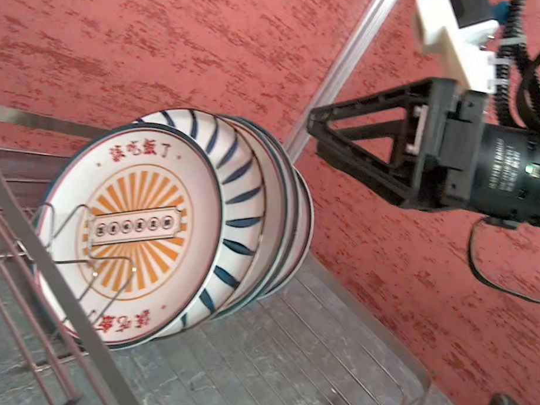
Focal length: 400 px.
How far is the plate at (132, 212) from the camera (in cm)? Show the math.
True span ≈ 17.8 cm
Edges: (92, 143), (194, 316)
Apparent span = √((194 - 92)² + (316 - 143)²) = 201 px
Depth = focal length × true span / apparent span = 400 × 17.8 / 201 = 35.4 cm
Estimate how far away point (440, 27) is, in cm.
26.8
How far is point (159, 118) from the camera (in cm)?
39.2
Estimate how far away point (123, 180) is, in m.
0.36
